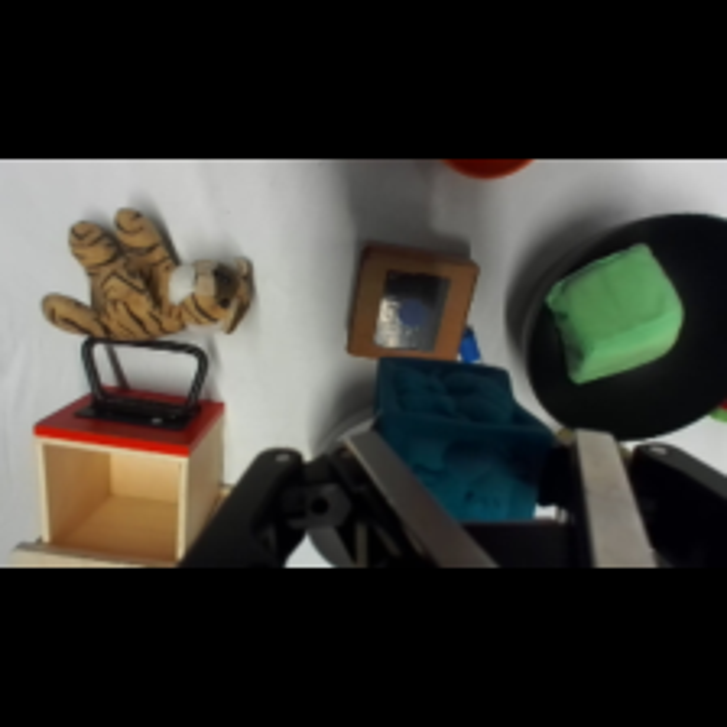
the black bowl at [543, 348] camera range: 34 cm.
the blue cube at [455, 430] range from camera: 12 cm.
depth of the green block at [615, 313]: 30 cm.
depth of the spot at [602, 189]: 30 cm.
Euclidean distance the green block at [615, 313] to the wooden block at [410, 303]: 16 cm.
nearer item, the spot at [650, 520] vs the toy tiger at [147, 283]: The spot at [650, 520].
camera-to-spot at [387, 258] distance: 29 cm.
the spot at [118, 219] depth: 28 cm.
